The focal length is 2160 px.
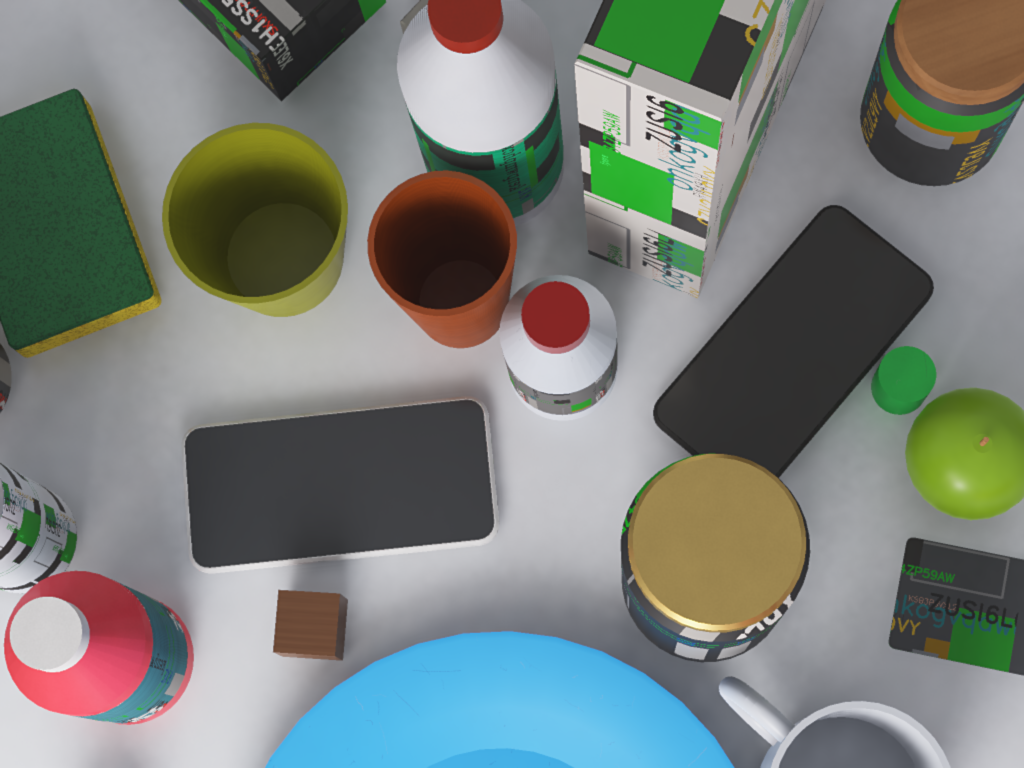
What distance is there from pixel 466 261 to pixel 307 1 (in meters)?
0.147

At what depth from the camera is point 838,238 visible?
3.446 feet

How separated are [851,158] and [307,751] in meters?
0.391

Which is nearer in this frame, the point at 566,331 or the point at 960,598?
the point at 566,331

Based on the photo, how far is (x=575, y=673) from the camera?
1005mm

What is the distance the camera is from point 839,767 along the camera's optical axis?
1.005 meters

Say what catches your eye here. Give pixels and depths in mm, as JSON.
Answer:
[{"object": "mug", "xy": [836, 734], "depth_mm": 1008}, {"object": "cup", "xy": [258, 218], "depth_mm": 1072}]

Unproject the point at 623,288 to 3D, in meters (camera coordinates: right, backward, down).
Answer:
(0.055, -1.060, -0.047)

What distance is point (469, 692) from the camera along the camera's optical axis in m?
1.012

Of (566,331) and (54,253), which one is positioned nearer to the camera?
(566,331)

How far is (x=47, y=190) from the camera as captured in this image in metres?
1.059

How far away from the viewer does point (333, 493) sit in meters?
1.039

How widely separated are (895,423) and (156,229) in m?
0.377

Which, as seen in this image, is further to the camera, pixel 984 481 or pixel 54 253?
pixel 54 253

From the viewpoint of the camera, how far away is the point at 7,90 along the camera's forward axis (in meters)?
1.097

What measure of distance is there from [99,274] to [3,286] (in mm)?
47

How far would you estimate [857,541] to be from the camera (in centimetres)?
102.9

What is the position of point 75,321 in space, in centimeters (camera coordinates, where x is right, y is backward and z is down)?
(-21.2, -104.5, -3.0)
